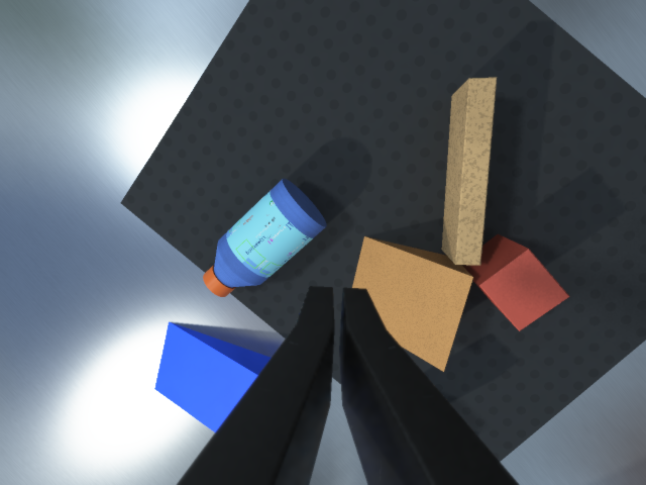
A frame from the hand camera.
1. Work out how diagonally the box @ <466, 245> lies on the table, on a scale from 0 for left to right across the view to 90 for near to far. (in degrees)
90
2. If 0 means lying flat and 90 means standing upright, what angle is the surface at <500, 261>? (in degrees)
90
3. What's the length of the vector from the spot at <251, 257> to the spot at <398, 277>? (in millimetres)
128
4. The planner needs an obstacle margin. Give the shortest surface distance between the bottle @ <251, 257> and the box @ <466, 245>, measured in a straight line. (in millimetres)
105
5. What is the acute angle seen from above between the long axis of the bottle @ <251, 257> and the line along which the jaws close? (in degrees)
44
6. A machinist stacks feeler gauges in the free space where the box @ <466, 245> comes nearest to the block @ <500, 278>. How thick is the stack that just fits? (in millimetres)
8
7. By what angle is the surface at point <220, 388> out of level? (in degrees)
17
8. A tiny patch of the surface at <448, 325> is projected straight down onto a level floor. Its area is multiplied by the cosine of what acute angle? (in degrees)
39
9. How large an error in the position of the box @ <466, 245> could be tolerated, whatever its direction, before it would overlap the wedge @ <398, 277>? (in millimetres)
4
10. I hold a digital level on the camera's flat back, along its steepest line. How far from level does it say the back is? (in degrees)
13
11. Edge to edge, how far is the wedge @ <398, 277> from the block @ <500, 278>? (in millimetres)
6
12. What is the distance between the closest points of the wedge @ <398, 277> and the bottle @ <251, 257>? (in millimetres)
41
